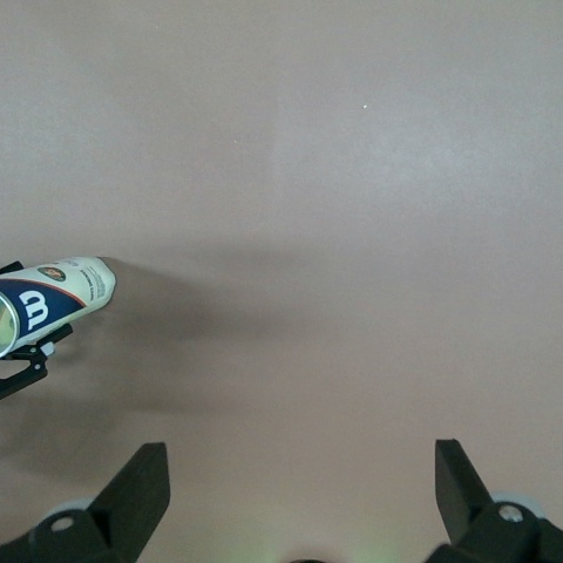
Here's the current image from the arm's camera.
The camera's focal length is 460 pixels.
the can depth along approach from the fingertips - 0.279 metres.
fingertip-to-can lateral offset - Left 0.305 metres.
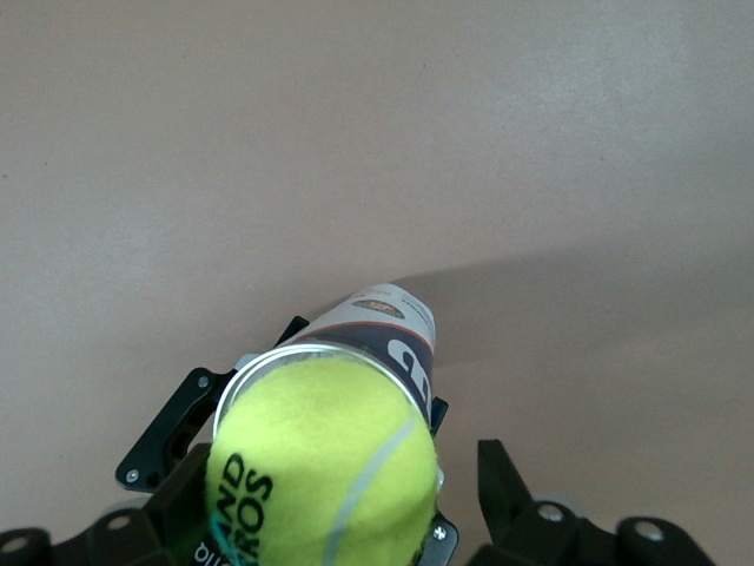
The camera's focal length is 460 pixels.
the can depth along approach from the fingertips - 0.021 metres.
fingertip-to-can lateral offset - Right 0.012 metres.
